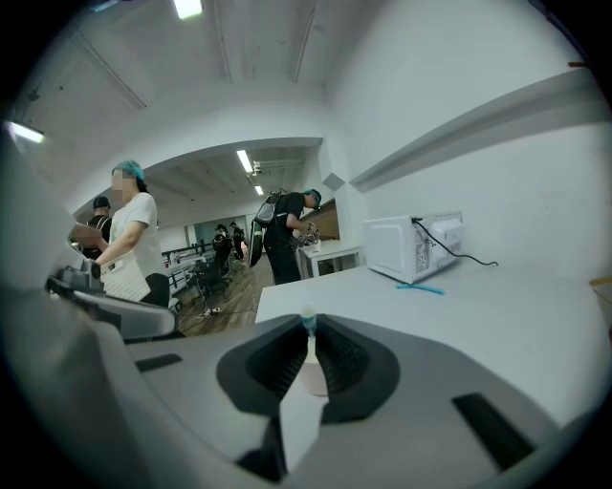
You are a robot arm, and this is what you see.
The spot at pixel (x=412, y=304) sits 0.36 meters from the camera.
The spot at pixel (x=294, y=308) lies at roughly 0.46 meters from the camera.
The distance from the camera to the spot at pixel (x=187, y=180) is 3.73 meters.
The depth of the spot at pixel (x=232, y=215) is 4.70 meters.
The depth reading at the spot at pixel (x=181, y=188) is 3.92 meters.
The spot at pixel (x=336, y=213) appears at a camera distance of 2.61 meters.
